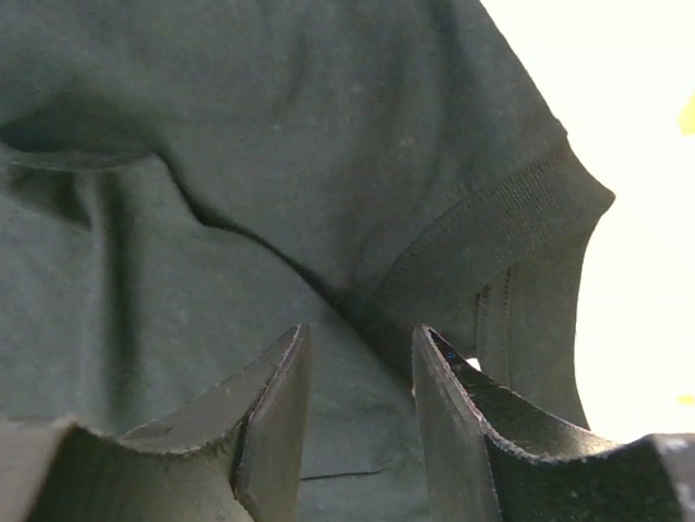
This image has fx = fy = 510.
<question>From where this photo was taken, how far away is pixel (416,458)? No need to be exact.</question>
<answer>Roughly 19 cm from the viewpoint.</answer>
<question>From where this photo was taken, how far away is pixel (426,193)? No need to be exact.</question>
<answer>Roughly 15 cm from the viewpoint.</answer>
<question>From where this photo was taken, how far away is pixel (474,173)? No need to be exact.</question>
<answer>Roughly 15 cm from the viewpoint.</answer>
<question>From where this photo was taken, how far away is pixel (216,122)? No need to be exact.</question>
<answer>Roughly 15 cm from the viewpoint.</answer>
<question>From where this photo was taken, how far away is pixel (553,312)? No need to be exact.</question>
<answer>Roughly 17 cm from the viewpoint.</answer>
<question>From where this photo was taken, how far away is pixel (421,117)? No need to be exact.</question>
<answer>Roughly 15 cm from the viewpoint.</answer>
